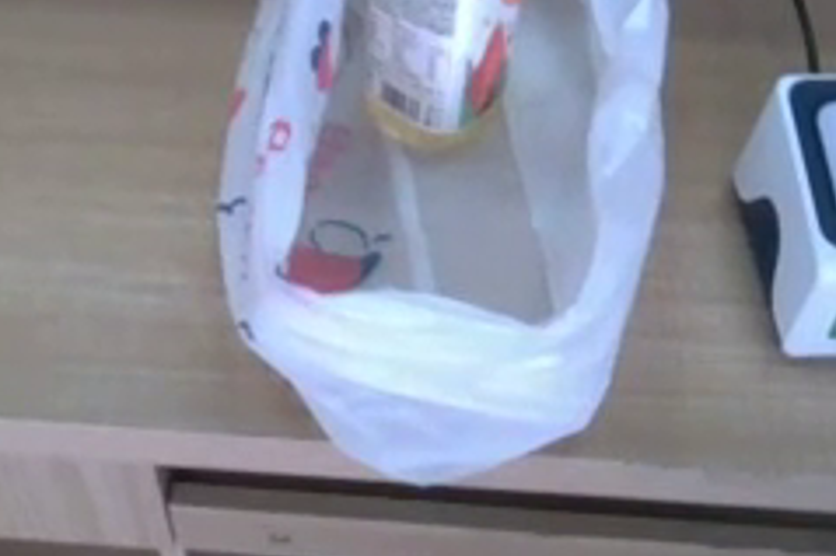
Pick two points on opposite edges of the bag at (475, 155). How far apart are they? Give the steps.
Actual span ~ 19.2 cm
Opposite edges: (232, 123), (662, 180)
Apparent span = sqrt((662 - 232)**2 + (180 - 123)**2) = 434 px
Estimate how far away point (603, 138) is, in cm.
50.2
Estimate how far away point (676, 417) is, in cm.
49.3
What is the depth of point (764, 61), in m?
0.618
